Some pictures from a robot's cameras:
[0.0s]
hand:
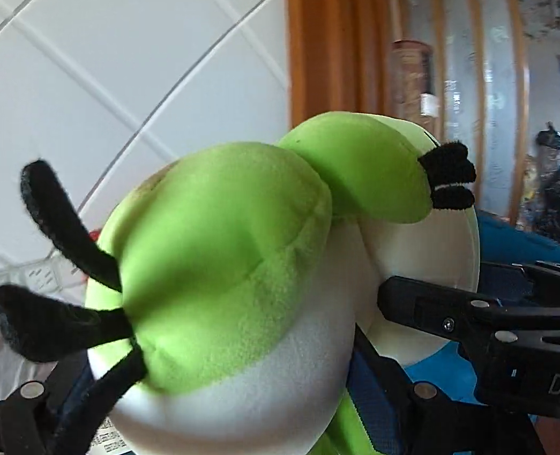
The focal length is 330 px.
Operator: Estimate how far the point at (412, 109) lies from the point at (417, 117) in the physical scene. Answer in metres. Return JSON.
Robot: {"answer_m": 0.04}
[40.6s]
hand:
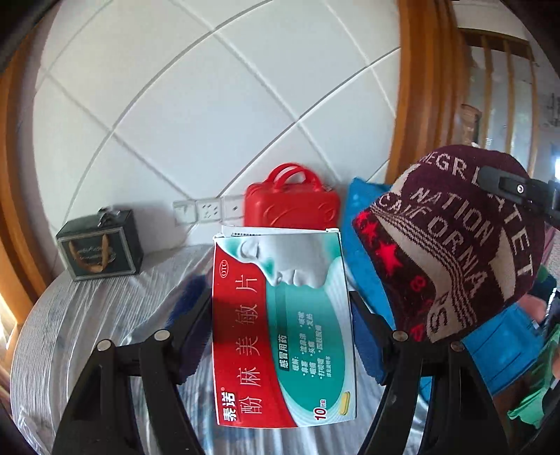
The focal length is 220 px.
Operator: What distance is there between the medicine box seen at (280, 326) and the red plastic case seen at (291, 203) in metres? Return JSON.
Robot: {"answer_m": 0.52}
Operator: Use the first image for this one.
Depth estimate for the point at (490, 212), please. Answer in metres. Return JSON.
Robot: {"answer_m": 1.37}
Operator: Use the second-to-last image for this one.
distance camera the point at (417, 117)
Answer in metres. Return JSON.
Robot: {"answer_m": 1.27}
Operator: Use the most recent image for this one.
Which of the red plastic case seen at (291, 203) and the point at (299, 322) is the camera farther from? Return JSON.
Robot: {"answer": "red plastic case seen at (291, 203)"}
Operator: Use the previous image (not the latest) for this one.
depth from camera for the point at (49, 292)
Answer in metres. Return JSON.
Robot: {"answer_m": 0.60}
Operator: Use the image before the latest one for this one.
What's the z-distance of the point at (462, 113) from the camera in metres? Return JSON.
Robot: {"answer_m": 1.37}
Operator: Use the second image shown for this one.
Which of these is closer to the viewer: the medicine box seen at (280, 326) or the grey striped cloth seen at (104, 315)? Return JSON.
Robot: {"answer": "medicine box"}
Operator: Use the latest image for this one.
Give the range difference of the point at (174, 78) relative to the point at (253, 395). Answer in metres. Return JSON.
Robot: {"answer_m": 0.36}
